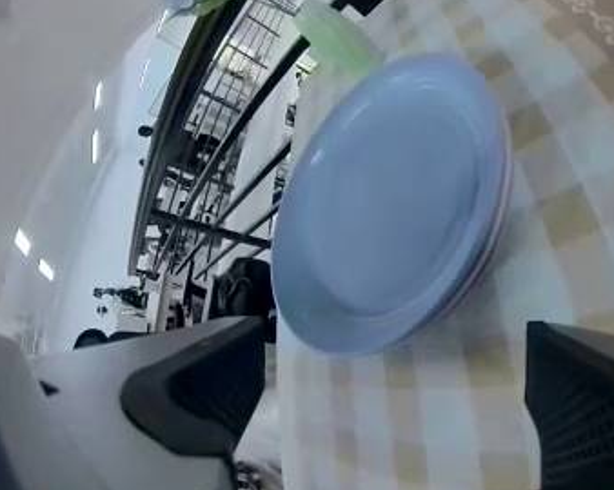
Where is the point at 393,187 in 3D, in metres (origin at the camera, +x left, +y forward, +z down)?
(-0.077, 0.239, -0.052)

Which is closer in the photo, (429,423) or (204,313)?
(429,423)

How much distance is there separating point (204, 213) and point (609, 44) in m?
4.038

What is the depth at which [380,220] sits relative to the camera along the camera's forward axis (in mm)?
249

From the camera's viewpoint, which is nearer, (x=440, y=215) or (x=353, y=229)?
(x=440, y=215)

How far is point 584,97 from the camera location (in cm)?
10.0

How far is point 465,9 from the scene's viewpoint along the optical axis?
7.74 inches

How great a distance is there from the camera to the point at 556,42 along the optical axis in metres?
0.113

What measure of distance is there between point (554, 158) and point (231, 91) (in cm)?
459.0

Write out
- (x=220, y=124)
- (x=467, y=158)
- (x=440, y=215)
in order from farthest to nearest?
1. (x=220, y=124)
2. (x=440, y=215)
3. (x=467, y=158)

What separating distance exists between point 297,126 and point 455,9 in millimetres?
347

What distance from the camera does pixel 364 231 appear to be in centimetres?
26.4

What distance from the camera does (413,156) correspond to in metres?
0.219

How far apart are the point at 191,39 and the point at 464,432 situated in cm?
82.3

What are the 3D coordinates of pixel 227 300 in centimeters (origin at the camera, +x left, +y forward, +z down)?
(35.0, 127.7, 24.5)

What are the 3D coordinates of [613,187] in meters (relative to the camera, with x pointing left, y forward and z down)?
(-0.163, 0.088, -0.024)

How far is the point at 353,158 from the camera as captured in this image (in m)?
0.283

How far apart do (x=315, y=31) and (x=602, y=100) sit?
1.012 ft

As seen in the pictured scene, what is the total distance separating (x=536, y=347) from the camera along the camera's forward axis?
0.061m

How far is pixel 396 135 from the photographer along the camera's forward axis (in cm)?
23.3

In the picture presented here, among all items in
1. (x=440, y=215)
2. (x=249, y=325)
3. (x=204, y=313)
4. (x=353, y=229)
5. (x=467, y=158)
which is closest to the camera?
(x=249, y=325)

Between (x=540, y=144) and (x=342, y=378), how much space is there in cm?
25.8
